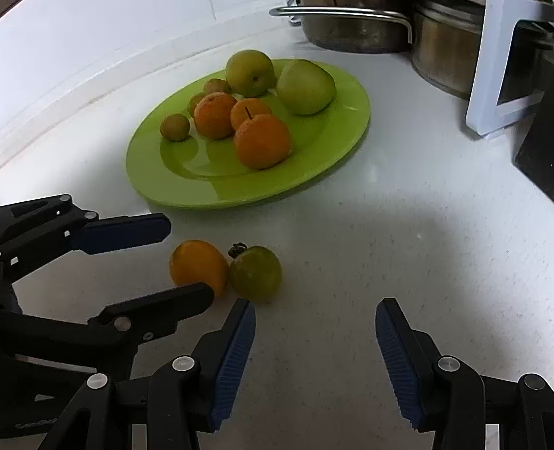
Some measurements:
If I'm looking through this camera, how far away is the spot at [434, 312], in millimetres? 141 mm
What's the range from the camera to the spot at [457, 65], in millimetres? 230 mm
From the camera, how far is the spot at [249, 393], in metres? 0.136 m
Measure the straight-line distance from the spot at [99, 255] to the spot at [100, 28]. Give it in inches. 15.7 in
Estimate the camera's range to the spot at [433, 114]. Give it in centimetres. 24.0 cm
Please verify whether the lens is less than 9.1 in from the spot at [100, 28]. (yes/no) no
